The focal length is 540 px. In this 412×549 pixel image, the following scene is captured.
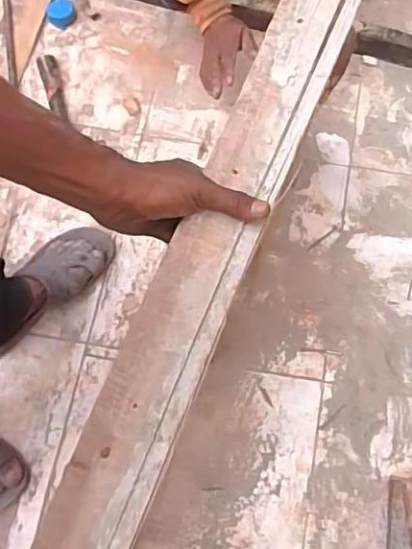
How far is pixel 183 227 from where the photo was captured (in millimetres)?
459

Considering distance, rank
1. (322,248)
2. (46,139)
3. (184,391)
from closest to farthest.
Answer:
(46,139) → (184,391) → (322,248)

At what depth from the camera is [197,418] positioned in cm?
88.2

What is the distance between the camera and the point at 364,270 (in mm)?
905

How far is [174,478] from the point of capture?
863 mm

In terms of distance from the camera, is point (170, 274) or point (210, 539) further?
point (210, 539)

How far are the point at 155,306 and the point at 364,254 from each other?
565 mm

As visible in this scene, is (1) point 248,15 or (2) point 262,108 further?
(1) point 248,15

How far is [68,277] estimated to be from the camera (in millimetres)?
921

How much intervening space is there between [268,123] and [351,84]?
615mm

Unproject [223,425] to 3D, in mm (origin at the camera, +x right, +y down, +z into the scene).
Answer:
(34, 236, 875)

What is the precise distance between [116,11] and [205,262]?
844 millimetres

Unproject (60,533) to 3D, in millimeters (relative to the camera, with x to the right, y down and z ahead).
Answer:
(-101, 185, 422)

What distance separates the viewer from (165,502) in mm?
855

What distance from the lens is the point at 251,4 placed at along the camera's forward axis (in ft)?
3.27

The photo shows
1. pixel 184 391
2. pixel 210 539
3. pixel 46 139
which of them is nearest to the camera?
pixel 46 139

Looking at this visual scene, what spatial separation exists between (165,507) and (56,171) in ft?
2.04

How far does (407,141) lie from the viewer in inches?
37.60

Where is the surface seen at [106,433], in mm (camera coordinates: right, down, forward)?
(-73, 120, 437)

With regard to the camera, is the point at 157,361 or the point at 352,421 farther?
the point at 352,421

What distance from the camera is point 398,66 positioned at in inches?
39.19

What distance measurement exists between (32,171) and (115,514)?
25.9cm

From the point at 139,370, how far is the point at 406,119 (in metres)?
0.78
